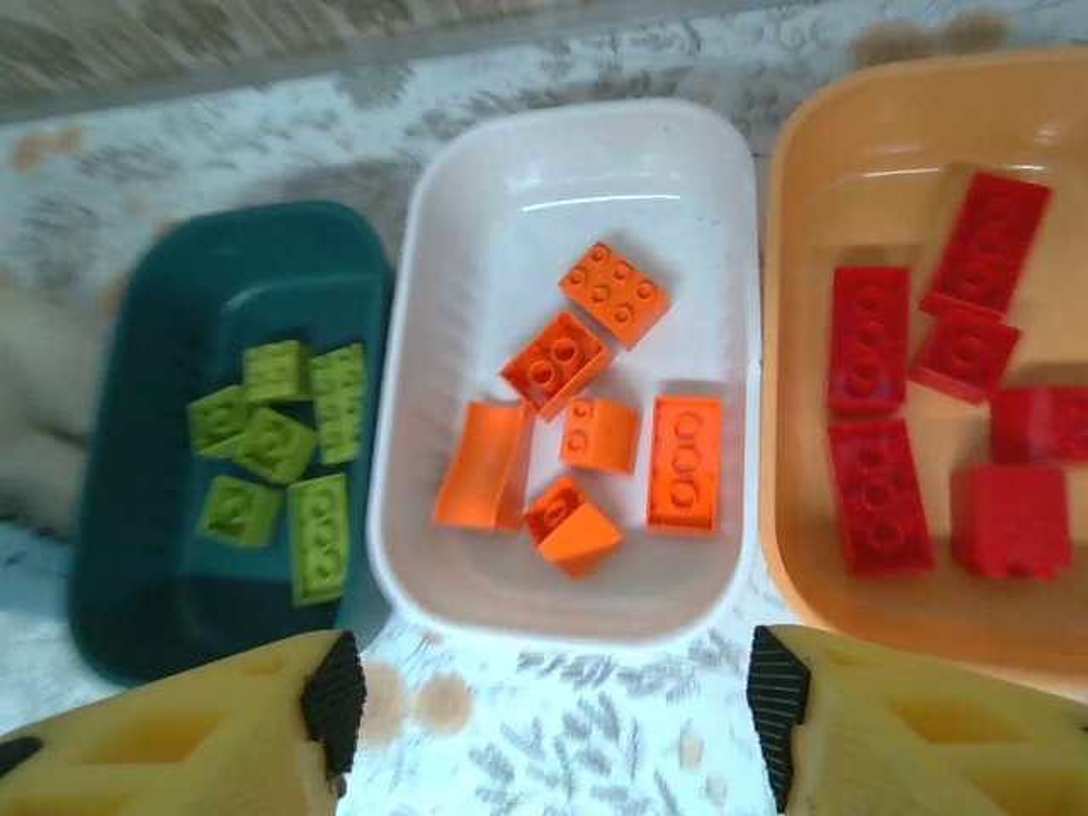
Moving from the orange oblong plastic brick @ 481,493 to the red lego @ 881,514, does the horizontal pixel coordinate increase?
yes
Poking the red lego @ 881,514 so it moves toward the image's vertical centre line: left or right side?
right
